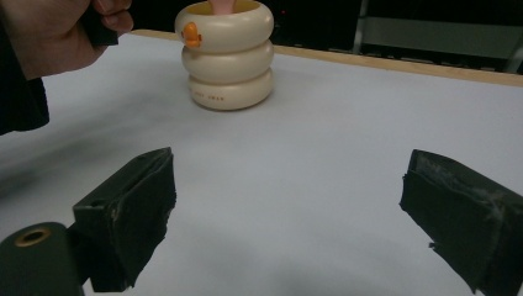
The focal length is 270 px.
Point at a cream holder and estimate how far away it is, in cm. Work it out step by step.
Pixel: (227, 52)
Edges: (181, 54), (273, 54)
Apparent size = 273 - 181 = 92 px
Real size ≈ 9.6 cm
Distance from the camera = focal length × real size / apparent size = 270 × 9.6 / 92 = 28.2 cm
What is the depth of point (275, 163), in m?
0.232
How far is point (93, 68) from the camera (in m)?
0.420
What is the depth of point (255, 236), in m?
0.177
